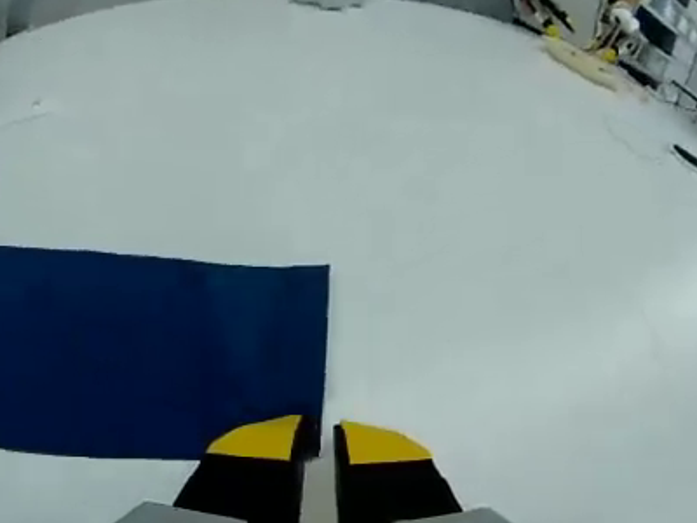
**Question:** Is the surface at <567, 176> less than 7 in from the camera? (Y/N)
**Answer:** N

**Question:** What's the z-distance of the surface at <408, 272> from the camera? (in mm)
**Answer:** Around 186 mm

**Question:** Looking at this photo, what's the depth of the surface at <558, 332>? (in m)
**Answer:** Around 0.176 m

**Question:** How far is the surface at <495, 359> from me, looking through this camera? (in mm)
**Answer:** Around 161 mm

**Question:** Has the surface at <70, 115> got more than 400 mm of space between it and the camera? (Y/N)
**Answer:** N

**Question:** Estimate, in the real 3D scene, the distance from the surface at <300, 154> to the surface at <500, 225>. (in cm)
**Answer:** Around 14.0 cm

